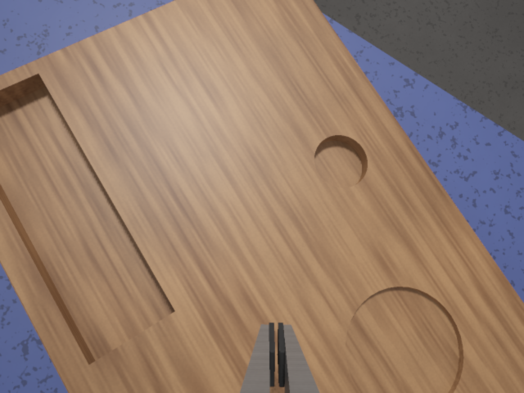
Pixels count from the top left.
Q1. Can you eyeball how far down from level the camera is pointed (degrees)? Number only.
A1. 74

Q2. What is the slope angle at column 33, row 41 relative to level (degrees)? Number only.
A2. 0

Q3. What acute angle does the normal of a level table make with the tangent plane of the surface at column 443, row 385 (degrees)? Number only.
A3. 90

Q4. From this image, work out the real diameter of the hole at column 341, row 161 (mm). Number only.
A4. 23

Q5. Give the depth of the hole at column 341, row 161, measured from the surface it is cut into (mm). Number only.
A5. 7

